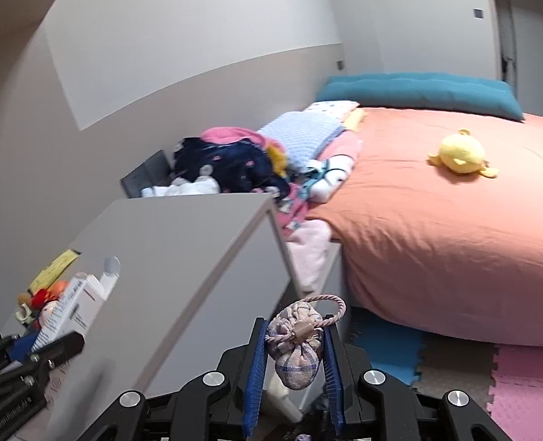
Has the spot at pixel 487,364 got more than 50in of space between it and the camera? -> No.
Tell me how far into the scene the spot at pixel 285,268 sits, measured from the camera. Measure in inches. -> Depth: 19.5in.
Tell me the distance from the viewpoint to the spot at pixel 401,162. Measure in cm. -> I'd say 98.0cm.
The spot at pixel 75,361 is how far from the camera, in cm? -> I'd say 25.4cm.
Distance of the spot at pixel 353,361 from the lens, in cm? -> 8.0cm or so.
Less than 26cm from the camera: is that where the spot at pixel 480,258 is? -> No.
